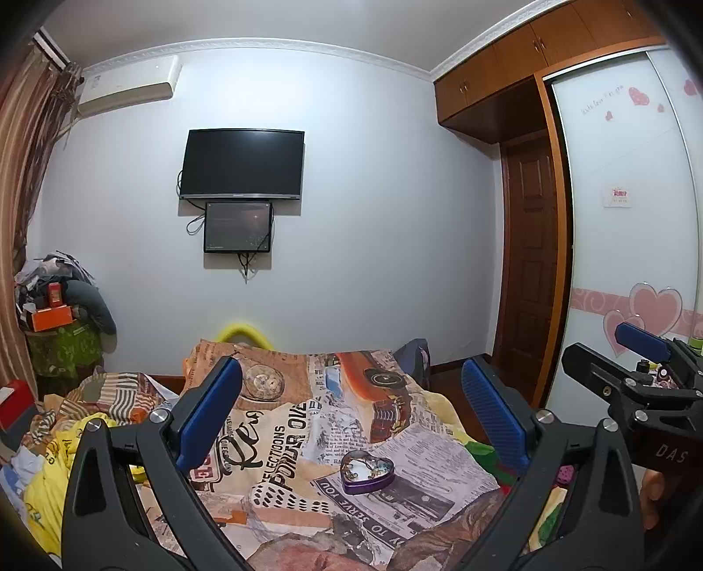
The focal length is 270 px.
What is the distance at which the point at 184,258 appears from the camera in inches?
53.89

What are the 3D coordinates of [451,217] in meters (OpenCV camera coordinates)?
(0.759, -0.507, 1.952)

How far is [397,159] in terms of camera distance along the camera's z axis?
1.747 metres

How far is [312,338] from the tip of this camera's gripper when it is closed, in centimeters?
161.3

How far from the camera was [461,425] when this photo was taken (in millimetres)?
695

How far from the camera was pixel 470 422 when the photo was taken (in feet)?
4.692

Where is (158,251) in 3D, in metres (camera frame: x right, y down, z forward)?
(-1.155, -0.190, 1.301)

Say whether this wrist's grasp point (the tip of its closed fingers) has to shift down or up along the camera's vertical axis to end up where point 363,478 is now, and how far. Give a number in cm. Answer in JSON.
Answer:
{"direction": "down", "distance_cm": 31.1}

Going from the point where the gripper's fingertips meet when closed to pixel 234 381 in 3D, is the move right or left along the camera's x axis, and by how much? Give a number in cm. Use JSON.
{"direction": "left", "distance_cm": 5.0}

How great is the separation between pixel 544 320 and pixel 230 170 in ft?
7.746

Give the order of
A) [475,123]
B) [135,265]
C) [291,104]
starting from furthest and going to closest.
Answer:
[475,123]
[291,104]
[135,265]

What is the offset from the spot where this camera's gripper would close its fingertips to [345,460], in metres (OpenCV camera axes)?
(-0.014, 0.297, 0.299)

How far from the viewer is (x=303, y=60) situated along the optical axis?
1427mm

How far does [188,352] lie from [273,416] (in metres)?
1.220

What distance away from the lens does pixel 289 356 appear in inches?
42.77

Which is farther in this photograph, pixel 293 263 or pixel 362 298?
pixel 362 298

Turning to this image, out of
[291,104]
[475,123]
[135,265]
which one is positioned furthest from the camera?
[475,123]

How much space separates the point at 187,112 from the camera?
123.1 centimetres

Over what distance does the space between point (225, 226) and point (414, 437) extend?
4.472ft

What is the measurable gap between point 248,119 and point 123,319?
1.493m

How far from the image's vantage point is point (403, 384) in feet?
2.905

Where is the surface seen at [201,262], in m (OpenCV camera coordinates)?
(-0.882, -0.120, 1.409)

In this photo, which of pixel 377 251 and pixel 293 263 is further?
pixel 377 251

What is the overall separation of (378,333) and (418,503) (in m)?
1.527

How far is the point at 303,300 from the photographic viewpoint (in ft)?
5.401

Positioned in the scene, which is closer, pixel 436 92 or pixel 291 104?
pixel 291 104

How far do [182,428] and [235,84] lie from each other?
198.0 centimetres
